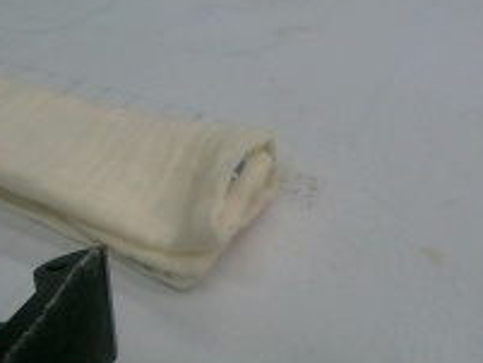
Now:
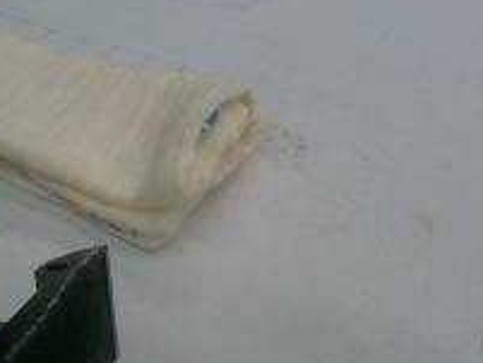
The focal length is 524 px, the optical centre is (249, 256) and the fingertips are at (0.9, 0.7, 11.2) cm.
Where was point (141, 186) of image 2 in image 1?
[178, 232]
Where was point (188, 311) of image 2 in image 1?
[216, 346]
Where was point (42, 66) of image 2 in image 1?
[77, 118]
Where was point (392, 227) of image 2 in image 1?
[401, 262]
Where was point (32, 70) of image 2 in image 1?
[69, 123]
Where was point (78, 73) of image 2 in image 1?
[110, 124]
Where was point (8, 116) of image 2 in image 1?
[51, 167]
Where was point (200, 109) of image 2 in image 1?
[229, 159]
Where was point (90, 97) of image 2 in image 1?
[123, 148]
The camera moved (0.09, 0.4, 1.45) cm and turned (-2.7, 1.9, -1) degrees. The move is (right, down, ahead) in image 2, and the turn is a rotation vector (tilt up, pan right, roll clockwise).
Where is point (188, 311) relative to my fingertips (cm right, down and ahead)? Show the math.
Match in image 1: (216, 346)
Lens distortion: small
Corrected for the turn = (216, 346) rotated by (2.7, -1.9, 1) degrees = (197, 320)
Parallax in x = 197 - 188 = 9 px, too small to triangulate
Estimated depth: about 15.5 cm
Right of the camera = (x - centre x) * depth / focal length = (188 - 249) * 15.5 / 524 = -1.8 cm
Down from the camera = (y - centre y) * depth / focal length = (311 - 256) * 15.5 / 524 = 1.6 cm
From the fingertips = (right, down, depth) - fingertips = (-1.8, 1.6, 15.5) - (0.9, 0.7, 11.2) = (-2.7, 0.9, 4.3) cm
Between the fingers? no
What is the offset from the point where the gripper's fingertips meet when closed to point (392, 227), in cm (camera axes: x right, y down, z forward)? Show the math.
Match in image 1: (401, 262)
Lens distortion: small
Corrected for the turn = (401, 262) rotated by (2.7, -1.9, 1) degrees = (382, 240)
Parallax in y = 240 - 227 = 13 px
Pixels from centre = 240 - 256 = -16 px
Depth = (focal length * move down - pixels from centre * move ahead) / parallax = (524 * 0.4 - (-16) * 1.45) / 13 = (209.6 - (-23.2)) / 13 = 232.8 / 13 = 17.9 cm
Right of the camera = (x - centre x) * depth / focal length = (392 - 249) * 17.9 / 524 = 4.9 cm
Down from the camera = (y - centre y) * depth / focal length = (227 - 256) * 17.9 / 524 = -1.0 cm
From the fingertips = (right, down, depth) - fingertips = (4.9, -1.0, 17.9) - (0.9, 0.7, 11.2) = (4.0, -1.7, 6.7) cm
Between the fingers? no
